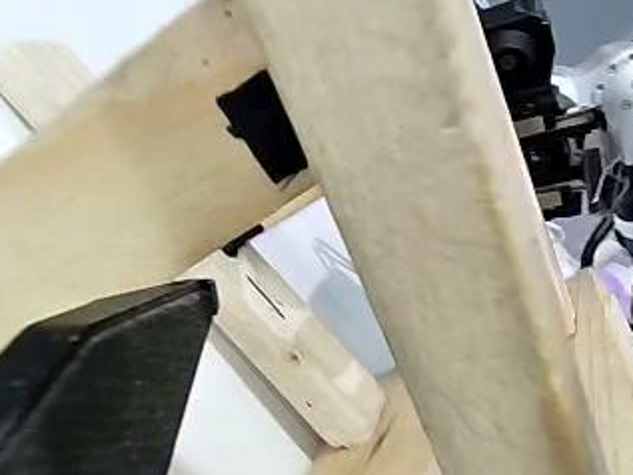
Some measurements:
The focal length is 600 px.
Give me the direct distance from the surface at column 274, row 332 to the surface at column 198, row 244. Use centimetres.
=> That's roughly 15.2 cm.
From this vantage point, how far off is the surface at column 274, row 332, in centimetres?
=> Roughly 27.6 cm from the viewpoint.
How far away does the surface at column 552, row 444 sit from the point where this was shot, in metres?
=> It's roughly 0.082 m from the lens.
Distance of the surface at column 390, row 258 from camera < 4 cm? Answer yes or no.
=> No
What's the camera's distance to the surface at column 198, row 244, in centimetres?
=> Somewhere near 13.0 cm.
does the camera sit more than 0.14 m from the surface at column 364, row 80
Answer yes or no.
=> No
